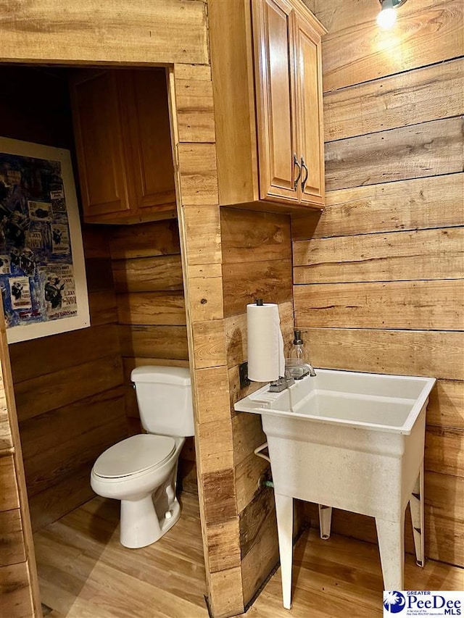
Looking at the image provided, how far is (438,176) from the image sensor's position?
5.75 feet

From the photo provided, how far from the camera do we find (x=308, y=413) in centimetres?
186

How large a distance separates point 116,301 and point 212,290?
1385 mm

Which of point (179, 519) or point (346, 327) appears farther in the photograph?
point (179, 519)

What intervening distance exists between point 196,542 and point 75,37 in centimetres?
228

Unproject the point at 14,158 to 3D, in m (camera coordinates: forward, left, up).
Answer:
(2.21, 1.13, 0.78)

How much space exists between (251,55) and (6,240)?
152 cm

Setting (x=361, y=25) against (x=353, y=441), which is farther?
(x=361, y=25)

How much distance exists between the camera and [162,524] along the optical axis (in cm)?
232

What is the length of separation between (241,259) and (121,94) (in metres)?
1.14

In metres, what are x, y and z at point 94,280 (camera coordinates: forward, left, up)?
(2.65, 0.86, 0.18)

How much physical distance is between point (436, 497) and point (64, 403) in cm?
201

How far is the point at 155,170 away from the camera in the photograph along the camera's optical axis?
213 centimetres

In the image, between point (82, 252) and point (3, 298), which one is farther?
point (82, 252)

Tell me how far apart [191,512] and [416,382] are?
4.92 feet

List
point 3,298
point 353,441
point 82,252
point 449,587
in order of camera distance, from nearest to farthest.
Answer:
1. point 353,441
2. point 449,587
3. point 3,298
4. point 82,252

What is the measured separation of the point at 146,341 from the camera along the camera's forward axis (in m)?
2.71

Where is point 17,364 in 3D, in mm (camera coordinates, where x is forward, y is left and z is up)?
(2250, 1133, -295)

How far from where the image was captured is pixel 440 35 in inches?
65.9

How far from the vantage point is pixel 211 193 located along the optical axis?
5.11 ft

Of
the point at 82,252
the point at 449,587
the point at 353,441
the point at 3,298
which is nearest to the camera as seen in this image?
the point at 353,441

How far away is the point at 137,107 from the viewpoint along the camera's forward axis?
6.93 feet

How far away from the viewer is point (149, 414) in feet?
8.21
